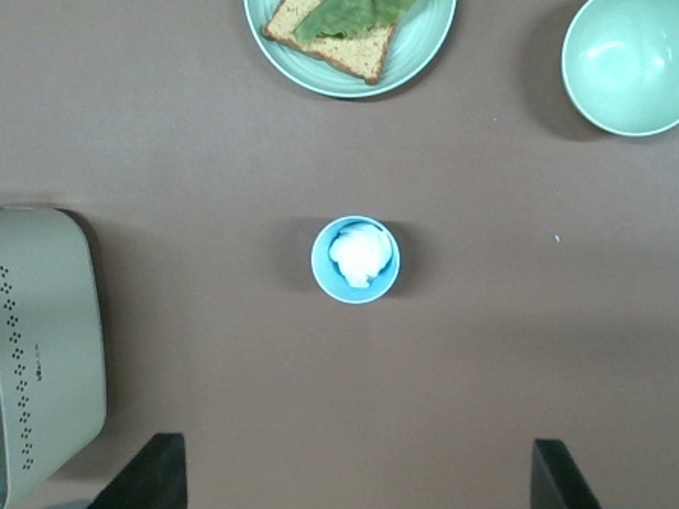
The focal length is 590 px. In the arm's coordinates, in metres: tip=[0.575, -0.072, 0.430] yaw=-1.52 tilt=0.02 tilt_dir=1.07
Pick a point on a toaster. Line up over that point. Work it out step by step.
Toaster: at (5, 356)
Spot straight below the gripper: (394, 281)
Error right in the picture ≈ -0.302 m
Error up in the picture ≈ -0.039 m
Picture right, in the arm's axes = (cos(yaw), sin(yaw)) = (cos(-1.52), sin(-1.52)) = (0.051, -0.999)
Picture up, in the arm's axes = (-sin(yaw), cos(yaw)) = (0.999, 0.051)
Move = error right * picture right + error up * picture up = -0.302 * (0.051, -0.999) + (-0.039) * (0.999, 0.051) = (-0.054, 0.300) m
Target = tip + move = (0.575, -0.072) + (-0.054, 0.300) = (0.521, 0.228) m
Distance to move = sqrt((-0.054)^2 + 0.300^2) = 0.305 m
Lined up to begin with (within 0.02 m)? 0.305 >= 0.02, so no
